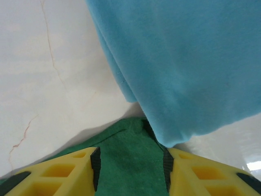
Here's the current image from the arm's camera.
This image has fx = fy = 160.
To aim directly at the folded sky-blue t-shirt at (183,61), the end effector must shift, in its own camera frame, up.
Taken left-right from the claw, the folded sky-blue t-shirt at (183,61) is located 3 centimeters right.
